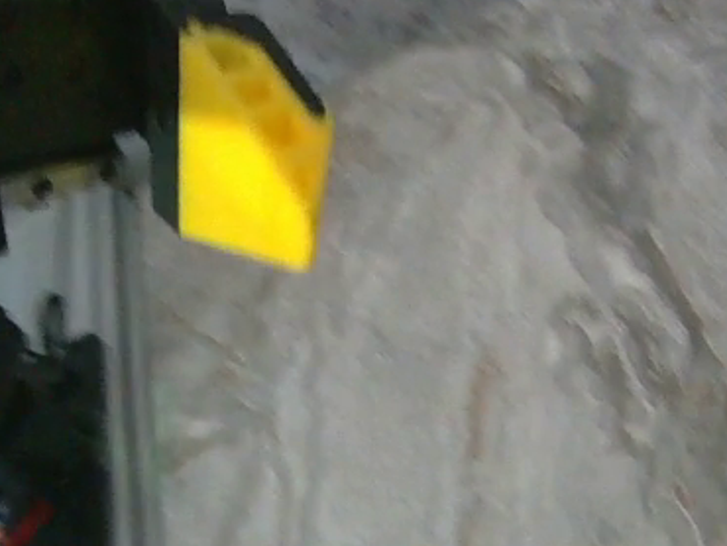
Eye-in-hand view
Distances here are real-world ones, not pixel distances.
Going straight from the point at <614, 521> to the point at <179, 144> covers 283 mm.
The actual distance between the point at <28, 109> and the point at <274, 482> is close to 314 mm.
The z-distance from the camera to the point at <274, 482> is 445 mm.
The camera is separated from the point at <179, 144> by 173 mm.
